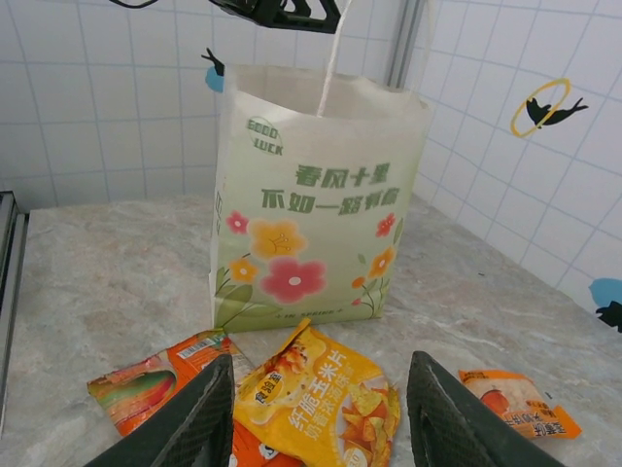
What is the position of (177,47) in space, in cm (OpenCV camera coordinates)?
(-22.6, -30.7, 62.0)

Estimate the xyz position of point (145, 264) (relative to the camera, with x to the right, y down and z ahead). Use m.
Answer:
(-0.228, 0.040, 0.511)

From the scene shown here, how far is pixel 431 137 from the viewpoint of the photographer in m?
0.801

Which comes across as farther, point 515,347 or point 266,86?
point 515,347

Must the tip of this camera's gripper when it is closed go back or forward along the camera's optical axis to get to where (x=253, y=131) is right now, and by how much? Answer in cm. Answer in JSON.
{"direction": "forward", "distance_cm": 19.5}

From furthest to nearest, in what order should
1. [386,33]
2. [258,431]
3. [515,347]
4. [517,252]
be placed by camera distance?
[386,33], [517,252], [515,347], [258,431]

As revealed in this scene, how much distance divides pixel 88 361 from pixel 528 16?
2.505 ft

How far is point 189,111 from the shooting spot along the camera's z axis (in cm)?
68.2

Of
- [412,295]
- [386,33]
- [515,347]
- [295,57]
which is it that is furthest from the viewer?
[386,33]

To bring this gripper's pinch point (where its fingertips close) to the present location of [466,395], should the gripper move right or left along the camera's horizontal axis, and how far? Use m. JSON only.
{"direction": "right", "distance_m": 0.026}

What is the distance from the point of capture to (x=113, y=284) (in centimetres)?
46.9

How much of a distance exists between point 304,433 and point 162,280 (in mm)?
277

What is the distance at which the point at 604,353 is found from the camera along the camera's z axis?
0.484 m

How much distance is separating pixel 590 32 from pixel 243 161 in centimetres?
54.3

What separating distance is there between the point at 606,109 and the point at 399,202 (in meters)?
0.389

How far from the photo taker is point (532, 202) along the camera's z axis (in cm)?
63.5

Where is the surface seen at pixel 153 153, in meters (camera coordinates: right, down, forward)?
(-0.295, -0.147, 0.691)

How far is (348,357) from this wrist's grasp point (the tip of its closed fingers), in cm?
29.7

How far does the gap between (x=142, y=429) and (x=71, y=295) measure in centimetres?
46.4

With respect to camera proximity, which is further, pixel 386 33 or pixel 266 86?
pixel 386 33

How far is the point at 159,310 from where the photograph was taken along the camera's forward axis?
17.45 inches

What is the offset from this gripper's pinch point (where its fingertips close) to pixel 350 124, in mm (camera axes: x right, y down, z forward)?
(24, -116, 187)

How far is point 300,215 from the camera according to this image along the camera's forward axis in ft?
1.074

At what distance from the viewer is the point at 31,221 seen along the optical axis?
0.557 m

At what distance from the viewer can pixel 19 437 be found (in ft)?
1.003

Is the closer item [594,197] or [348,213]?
[348,213]

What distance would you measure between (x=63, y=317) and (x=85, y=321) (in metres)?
0.024
